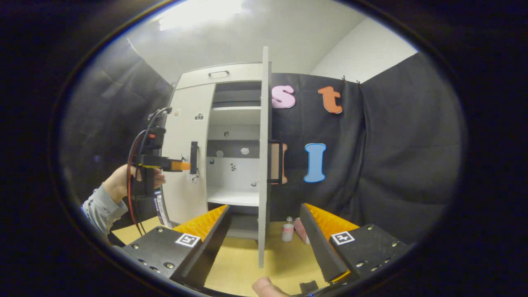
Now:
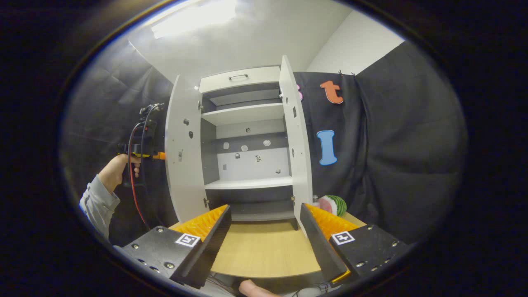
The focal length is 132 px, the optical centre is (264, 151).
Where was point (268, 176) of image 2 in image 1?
[242, 188]
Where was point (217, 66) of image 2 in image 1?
[217, 62]
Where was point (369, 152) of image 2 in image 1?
[363, 171]
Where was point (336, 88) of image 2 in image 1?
[336, 95]
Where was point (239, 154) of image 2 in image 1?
[213, 159]
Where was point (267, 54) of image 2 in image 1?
[270, 54]
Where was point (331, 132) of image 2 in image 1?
[323, 145]
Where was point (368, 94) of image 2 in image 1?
[371, 106]
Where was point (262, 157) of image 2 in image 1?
[237, 166]
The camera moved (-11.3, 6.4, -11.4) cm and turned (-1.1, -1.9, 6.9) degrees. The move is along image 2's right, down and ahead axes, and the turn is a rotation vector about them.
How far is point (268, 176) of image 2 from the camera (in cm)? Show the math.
Match in image 1: (242, 188)
Lens distortion: too large to triangulate
Depth ~ 92.5 cm
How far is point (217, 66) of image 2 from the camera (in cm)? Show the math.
Match in image 1: (217, 62)
Lens distortion: too large to triangulate
Depth ~ 168.1 cm
